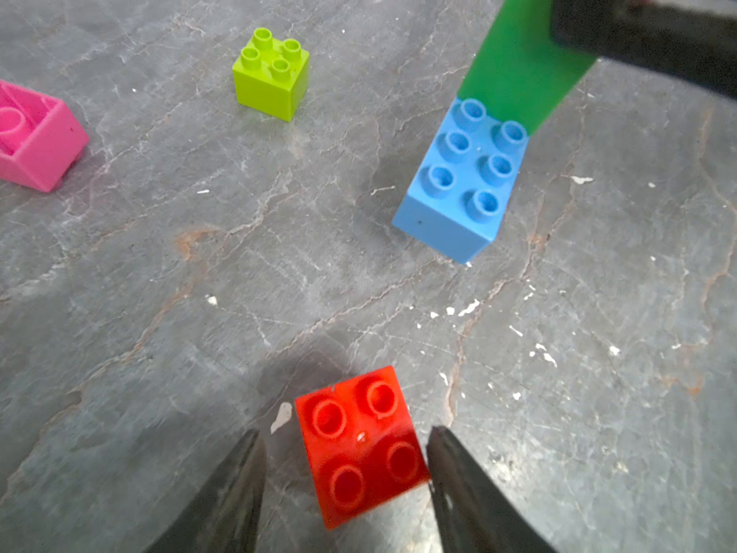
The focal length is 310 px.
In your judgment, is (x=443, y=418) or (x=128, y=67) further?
(x=128, y=67)

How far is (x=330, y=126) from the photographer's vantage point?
179 millimetres

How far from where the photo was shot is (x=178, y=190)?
0.467 feet

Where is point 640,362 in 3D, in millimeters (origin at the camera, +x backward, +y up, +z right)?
(-168, -41, 137)

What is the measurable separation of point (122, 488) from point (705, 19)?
20.3 cm

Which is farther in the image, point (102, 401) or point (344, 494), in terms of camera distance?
point (102, 401)

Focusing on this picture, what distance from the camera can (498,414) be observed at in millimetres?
140

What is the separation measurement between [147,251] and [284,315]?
0.07 metres

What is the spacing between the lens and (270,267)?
0.14m

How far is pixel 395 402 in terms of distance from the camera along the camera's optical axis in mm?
90

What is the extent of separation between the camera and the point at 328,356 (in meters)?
0.13

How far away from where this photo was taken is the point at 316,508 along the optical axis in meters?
0.11

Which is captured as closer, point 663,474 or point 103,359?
point 103,359

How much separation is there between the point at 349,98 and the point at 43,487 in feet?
0.71

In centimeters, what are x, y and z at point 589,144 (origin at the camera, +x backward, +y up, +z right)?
(-22.5, 8.5, 15.1)

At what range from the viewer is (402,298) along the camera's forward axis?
0.491 feet

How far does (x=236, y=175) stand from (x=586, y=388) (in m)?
0.20

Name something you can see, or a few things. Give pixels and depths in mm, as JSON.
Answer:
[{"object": "blue brick", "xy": [456, 192], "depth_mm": 106}, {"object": "red brick", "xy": [360, 444], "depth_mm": 85}, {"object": "table", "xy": [145, 288], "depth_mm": 123}]
